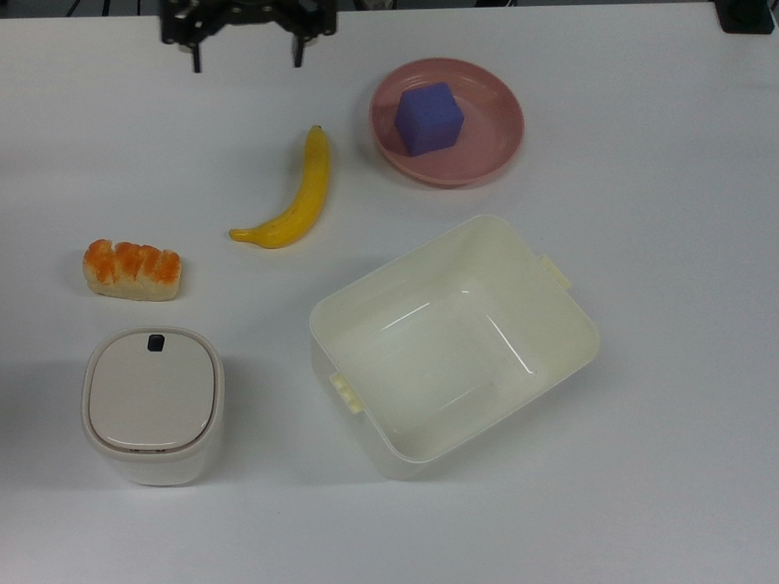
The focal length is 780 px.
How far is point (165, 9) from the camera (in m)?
0.621
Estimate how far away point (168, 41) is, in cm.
65.4
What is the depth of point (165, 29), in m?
0.642
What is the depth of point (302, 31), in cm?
66.5
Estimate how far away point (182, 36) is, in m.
0.659
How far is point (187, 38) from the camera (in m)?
0.656
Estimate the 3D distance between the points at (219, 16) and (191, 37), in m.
0.040
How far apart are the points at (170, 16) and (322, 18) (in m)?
0.127
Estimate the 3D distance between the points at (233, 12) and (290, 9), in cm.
5.9
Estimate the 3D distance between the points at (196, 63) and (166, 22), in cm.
6.0
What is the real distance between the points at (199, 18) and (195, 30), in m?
0.010
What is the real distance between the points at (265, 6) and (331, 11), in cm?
6.1
